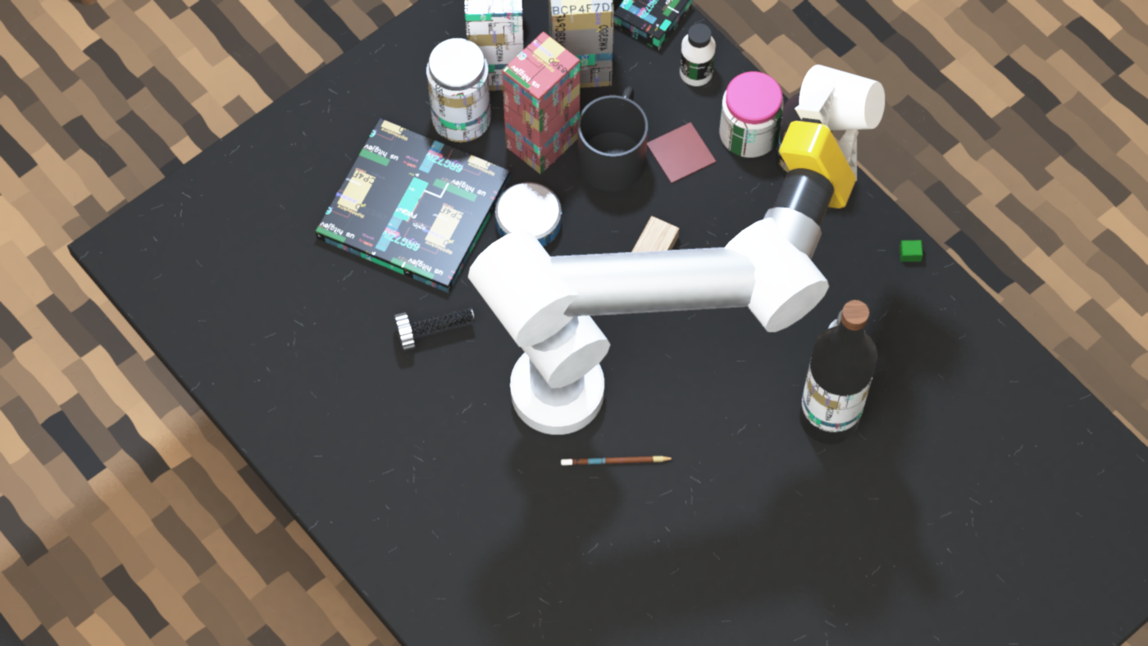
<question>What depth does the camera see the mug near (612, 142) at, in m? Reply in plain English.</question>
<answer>Estimated at 3.1 metres.</answer>
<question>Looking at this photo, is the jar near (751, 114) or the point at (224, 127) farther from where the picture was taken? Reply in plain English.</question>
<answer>The point at (224, 127), I'd say.</answer>
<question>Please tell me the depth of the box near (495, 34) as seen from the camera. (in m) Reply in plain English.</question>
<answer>Estimated at 3.0 metres.</answer>
